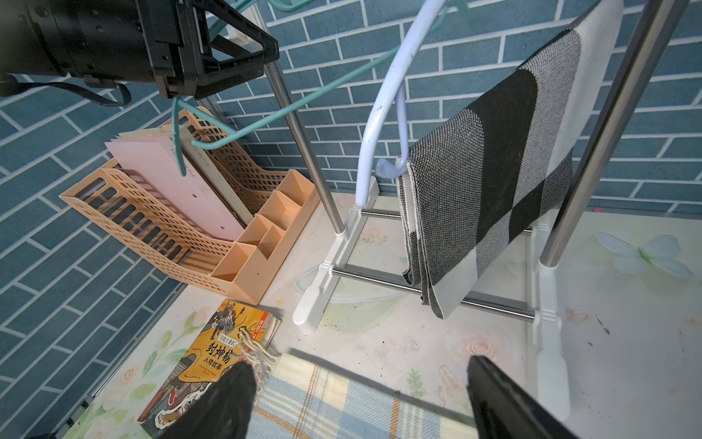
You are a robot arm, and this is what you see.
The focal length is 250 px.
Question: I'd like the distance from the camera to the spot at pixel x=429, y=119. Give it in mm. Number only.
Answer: 507

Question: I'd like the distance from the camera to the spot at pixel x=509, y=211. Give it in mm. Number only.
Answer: 294

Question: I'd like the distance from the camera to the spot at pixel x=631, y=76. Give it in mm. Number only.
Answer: 205

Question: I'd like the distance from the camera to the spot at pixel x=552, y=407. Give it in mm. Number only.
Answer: 289

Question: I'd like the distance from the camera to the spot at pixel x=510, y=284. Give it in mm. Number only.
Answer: 432

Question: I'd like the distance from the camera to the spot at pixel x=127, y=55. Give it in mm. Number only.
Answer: 185

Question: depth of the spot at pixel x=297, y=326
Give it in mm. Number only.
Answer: 440

